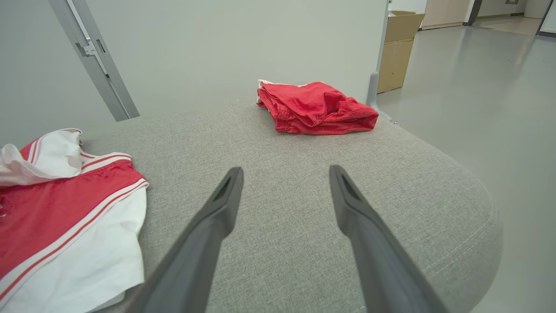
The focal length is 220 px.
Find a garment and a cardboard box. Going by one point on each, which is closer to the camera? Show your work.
Garment: at (311, 109), depth ≈ 30.4 cm
Cardboard box: at (404, 23), depth ≈ 116.0 cm
Compare the depths: 30.4 < 116.0
Closer: garment
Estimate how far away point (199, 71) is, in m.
0.706
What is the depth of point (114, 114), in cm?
68.7
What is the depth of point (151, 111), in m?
0.721
